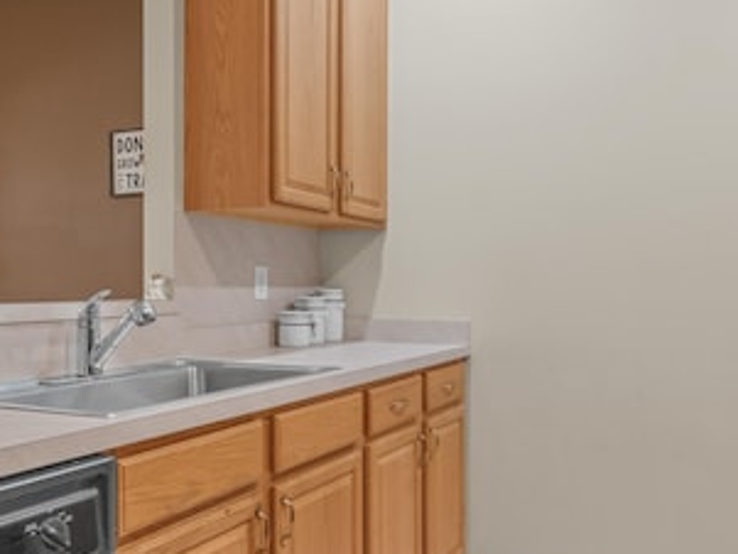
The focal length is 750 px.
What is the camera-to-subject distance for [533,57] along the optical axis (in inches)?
105

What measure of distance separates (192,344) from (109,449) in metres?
1.13

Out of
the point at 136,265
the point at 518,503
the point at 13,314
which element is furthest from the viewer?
the point at 136,265

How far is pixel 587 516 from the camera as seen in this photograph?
2.57m

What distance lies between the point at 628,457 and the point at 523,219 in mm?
884

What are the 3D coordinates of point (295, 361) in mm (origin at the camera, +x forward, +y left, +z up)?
(2243, 218, -253)

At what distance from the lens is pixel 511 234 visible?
106 inches

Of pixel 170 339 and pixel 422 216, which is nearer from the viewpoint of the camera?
pixel 170 339

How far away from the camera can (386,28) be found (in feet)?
9.46

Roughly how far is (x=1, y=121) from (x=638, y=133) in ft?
11.0

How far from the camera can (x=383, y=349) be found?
103 inches

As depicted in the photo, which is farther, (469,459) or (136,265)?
(136,265)

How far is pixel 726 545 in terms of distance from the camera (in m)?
2.38

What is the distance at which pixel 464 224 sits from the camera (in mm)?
2783

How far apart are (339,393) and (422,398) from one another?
548 millimetres

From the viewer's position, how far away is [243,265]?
103 inches

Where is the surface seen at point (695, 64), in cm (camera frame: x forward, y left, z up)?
(243, -105, 68)

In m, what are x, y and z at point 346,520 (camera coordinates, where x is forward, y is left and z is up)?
(1.95, 0.06, -0.63)

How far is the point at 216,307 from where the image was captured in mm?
2473

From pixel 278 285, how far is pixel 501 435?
0.98m

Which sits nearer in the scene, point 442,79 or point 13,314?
point 13,314

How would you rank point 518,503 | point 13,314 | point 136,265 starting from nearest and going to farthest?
point 13,314, point 518,503, point 136,265

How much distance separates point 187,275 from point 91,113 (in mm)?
1890
